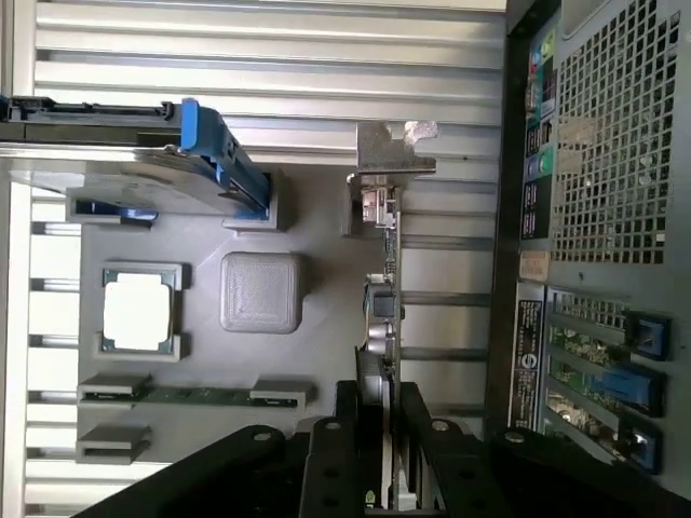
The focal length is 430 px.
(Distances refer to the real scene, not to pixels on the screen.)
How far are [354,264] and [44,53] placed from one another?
0.867ft

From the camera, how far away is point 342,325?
28.7cm

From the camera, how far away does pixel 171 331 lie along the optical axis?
10.87 inches

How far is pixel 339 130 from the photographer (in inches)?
11.61

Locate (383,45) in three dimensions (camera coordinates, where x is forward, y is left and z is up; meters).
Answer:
(0.293, -0.027, 0.151)

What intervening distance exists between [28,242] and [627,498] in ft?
1.16

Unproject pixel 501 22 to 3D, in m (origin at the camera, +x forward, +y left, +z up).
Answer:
(0.290, -0.108, 0.167)

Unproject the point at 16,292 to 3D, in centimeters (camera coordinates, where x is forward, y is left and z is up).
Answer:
(29.4, 22.9, -2.0)

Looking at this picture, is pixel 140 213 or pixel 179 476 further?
pixel 140 213

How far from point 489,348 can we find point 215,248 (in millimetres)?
195

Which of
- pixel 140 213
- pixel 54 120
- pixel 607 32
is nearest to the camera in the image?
pixel 54 120

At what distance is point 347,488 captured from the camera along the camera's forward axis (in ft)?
0.26

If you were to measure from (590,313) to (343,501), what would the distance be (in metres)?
0.17

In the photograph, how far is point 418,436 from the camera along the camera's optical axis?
10.4 cm

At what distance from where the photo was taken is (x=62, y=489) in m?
0.30

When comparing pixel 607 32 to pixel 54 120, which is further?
pixel 607 32

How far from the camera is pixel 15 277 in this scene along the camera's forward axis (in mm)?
293

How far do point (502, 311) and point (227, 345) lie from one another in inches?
7.27

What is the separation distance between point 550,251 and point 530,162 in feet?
0.21

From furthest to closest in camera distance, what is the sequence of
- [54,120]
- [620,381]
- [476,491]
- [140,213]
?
[140,213], [620,381], [54,120], [476,491]

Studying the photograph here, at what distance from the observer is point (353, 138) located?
0.962 feet

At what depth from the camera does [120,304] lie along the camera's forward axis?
273 mm

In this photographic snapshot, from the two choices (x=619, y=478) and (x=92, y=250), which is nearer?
(x=619, y=478)
